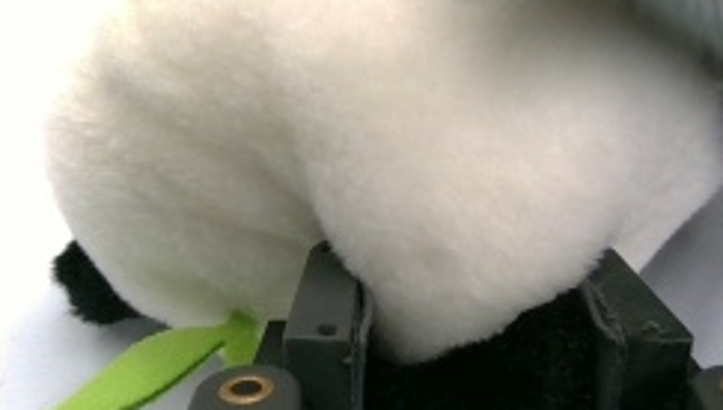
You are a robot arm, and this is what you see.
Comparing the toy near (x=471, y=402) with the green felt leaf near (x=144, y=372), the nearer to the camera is the toy.
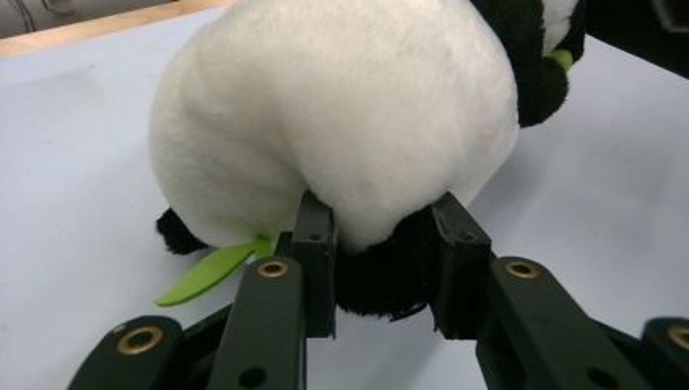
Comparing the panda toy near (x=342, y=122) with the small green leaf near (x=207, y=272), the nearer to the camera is the panda toy.
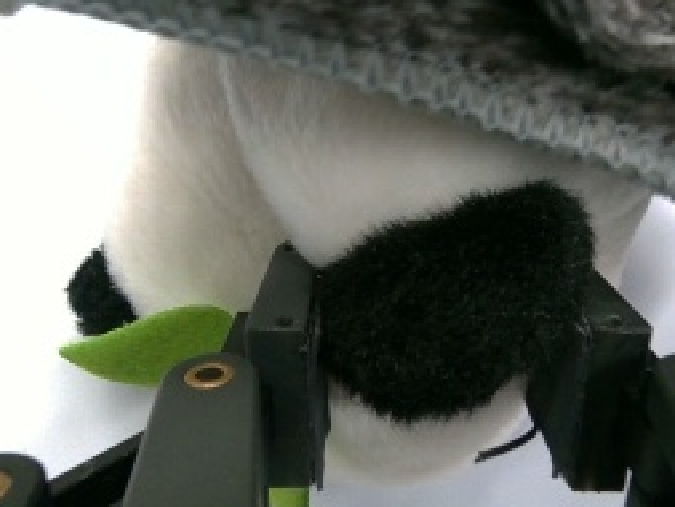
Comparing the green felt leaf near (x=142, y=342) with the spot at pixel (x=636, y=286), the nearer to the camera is the green felt leaf near (x=142, y=342).
